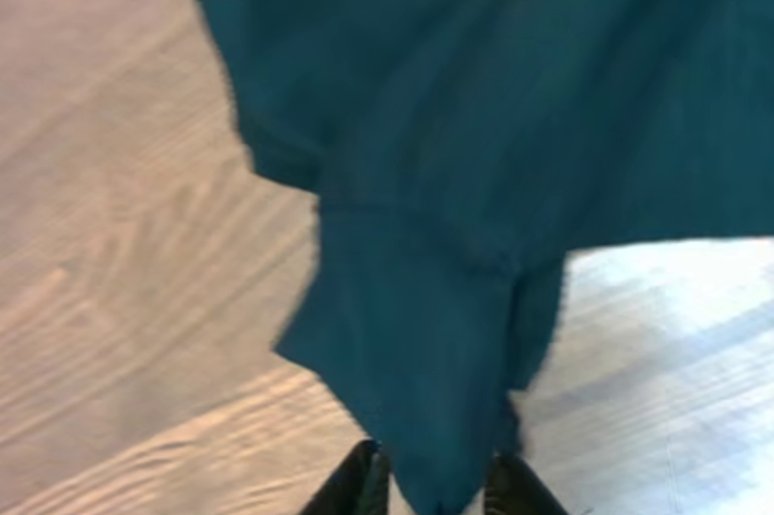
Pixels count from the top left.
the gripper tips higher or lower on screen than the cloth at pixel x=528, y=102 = lower
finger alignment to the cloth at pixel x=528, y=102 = 40mm right / 23mm up
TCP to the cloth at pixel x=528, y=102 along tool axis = 198mm
